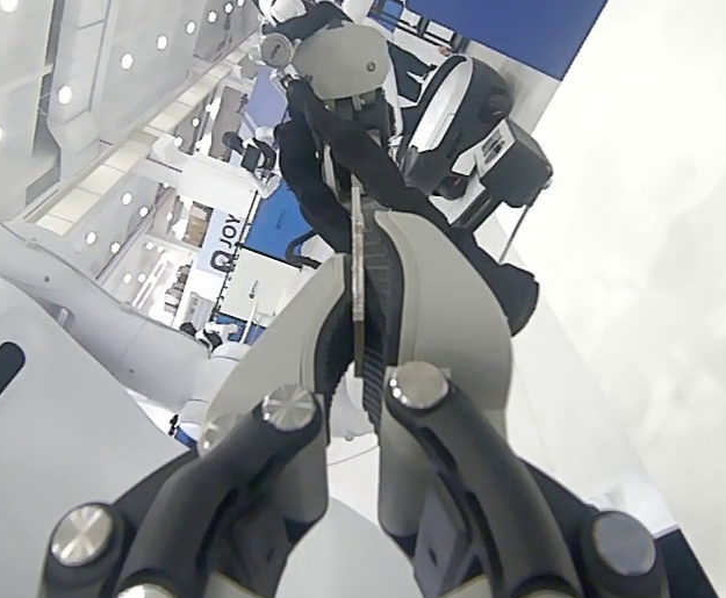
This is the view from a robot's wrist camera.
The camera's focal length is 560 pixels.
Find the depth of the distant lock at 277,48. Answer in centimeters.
32.6 centimeters
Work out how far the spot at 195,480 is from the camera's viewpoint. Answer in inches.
3.1 inches
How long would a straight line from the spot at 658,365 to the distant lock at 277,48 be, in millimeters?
378 millimeters
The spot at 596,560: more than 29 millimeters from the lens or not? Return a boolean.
true
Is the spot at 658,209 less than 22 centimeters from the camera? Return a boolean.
false
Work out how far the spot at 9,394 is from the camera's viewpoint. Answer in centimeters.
41.5 centimeters
